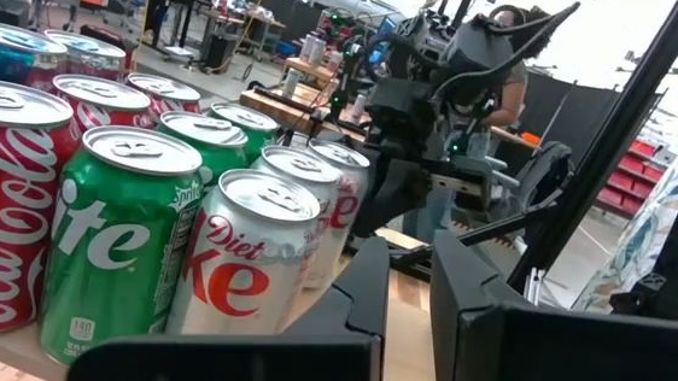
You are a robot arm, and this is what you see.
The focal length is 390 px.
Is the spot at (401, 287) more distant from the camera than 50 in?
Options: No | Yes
No

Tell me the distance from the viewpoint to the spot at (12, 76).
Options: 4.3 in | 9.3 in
9.3 in

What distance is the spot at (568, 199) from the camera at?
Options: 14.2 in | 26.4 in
26.4 in

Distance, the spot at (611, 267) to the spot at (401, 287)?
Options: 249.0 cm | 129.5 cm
249.0 cm

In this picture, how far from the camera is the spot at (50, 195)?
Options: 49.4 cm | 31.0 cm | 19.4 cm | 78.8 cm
19.4 cm

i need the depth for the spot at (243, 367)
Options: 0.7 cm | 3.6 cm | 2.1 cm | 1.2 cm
3.6 cm

